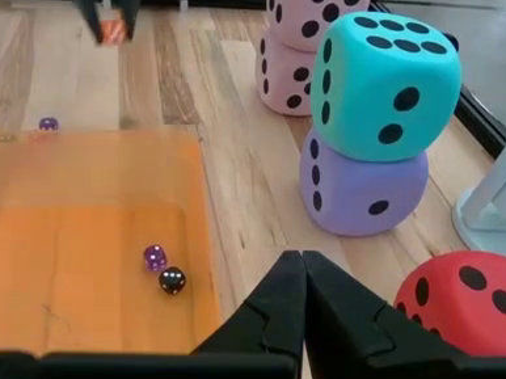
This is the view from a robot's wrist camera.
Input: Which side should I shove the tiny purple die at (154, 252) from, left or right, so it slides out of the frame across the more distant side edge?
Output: Left.
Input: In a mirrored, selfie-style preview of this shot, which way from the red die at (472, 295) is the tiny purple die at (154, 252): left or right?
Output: Right.
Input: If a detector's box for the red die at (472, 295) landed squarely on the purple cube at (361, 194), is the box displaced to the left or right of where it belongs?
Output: Left.
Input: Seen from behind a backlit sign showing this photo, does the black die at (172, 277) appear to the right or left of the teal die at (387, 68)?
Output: Right.
